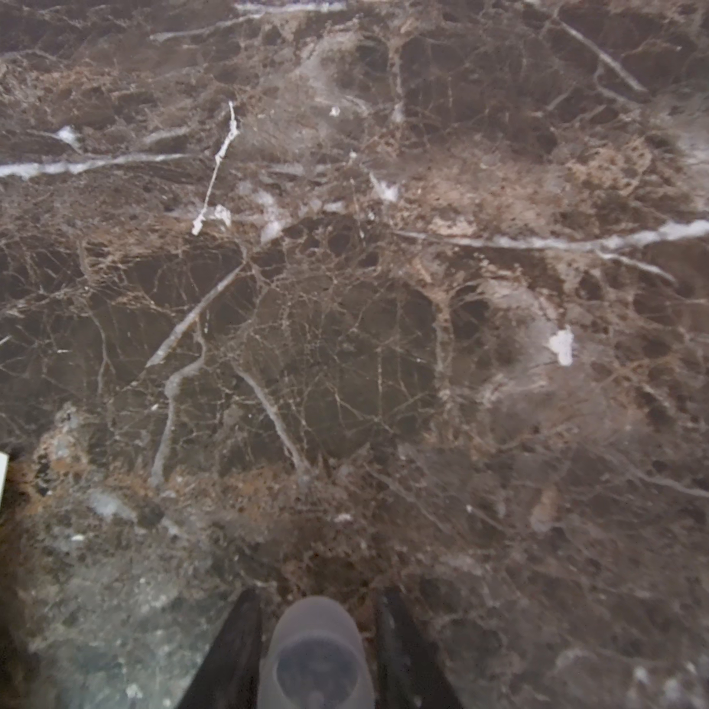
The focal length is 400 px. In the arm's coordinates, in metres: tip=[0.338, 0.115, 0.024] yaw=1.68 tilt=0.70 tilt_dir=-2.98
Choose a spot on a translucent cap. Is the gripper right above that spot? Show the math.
Translucent cap: at (313, 651)
Going straight down, the gripper lands at: (314, 562)
Gap right in the picture ≈ 0.001 m
Gap up in the picture ≈ -0.011 m
Picture right, in the arm's axes = (cos(yaw), sin(yaw)) = (cos(1.68), sin(1.68)) = (-0.109, 0.994)
Picture up, in the arm's axes = (-sin(yaw), cos(yaw)) = (-0.994, -0.109)
Move = gap right · picture right + gap up · picture up = 0.001 · (-0.109, 0.994) + (-0.011) · (-0.994, -0.109) = (0.011, 0.002) m
New position = tip + move = (0.338, 0.115) + (0.011, 0.002) = (0.349, 0.117) m
Distance to move = √(0.011² + 0.002²) = 0.011 m
Lined up (within 0.02 m)? 0.011 < 0.02, so yes
